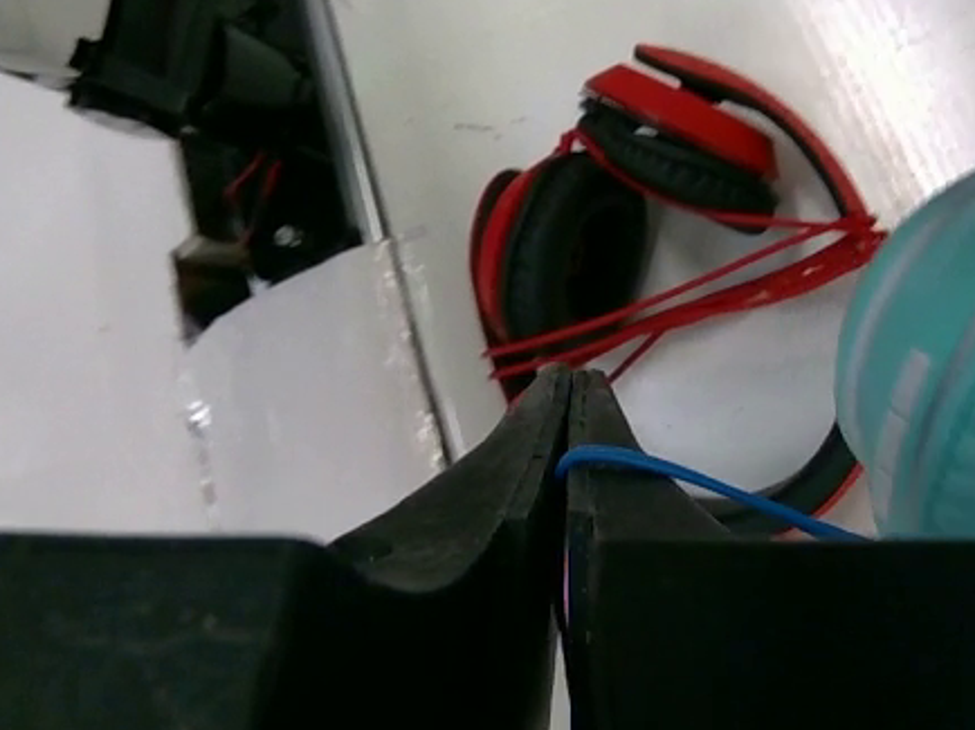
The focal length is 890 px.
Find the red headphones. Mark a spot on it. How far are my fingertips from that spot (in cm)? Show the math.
Where the fingertips would meet: pixel (571, 387), depth ~ 14.9 cm
Red headphones: pixel (558, 230), depth ~ 33.1 cm
Ahead = object depth - fingertip depth = 33.1 - 14.9 = 18.2 cm
Right of the fingertips ~ -1.2 cm
Down from the fingertips ~ -3.6 cm
Total distance = sqrt(ahead**2 + right**2 + down**2) = sqrt(18.2**2 + (-1.2)**2 + (-3.6)**2) = 18.6 cm
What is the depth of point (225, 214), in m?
0.500
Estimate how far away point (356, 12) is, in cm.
48.9
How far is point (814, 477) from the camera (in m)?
0.321
